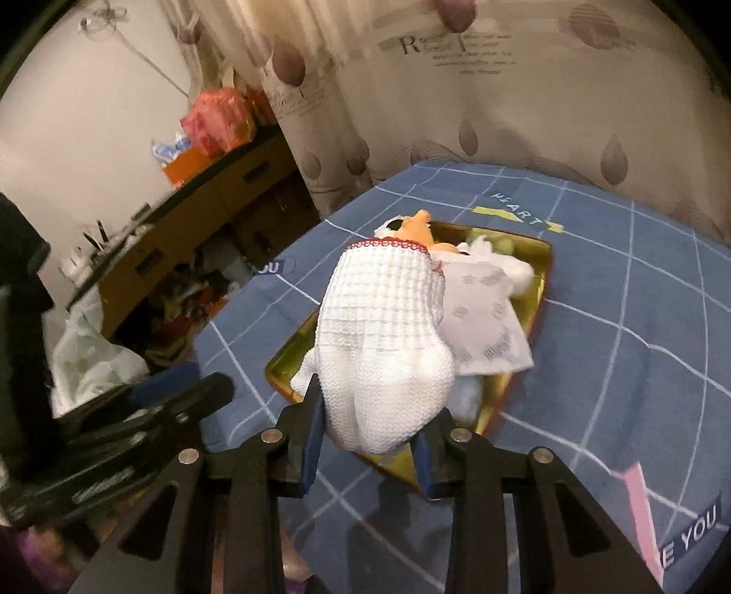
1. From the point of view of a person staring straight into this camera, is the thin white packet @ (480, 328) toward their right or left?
left
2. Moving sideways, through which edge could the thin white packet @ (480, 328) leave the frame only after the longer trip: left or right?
left
